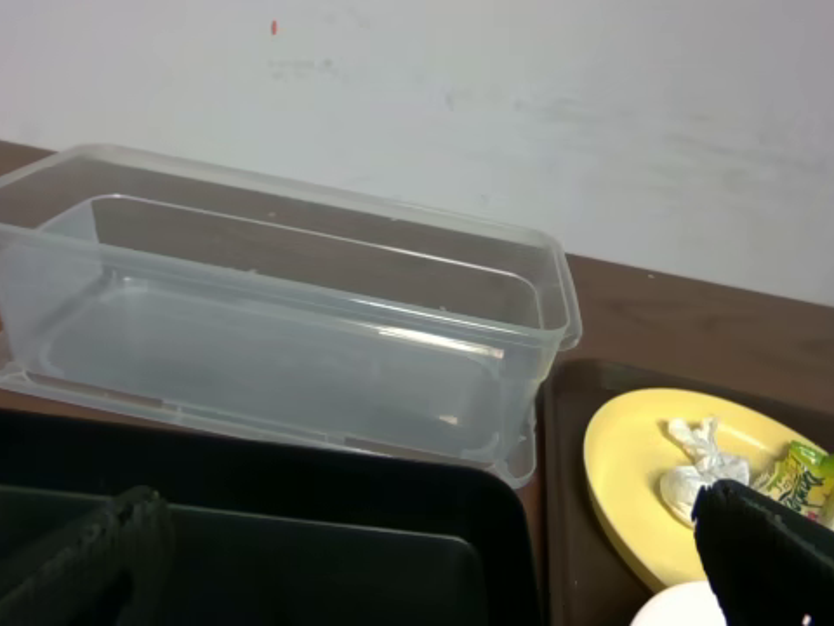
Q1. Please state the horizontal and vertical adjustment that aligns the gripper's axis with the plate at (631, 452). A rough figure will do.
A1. right by 5 inches, down by 6 inches

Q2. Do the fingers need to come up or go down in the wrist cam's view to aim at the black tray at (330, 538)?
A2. down

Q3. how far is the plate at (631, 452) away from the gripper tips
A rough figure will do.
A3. approximately 12 inches

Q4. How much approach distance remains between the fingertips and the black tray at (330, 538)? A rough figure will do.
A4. approximately 5 inches

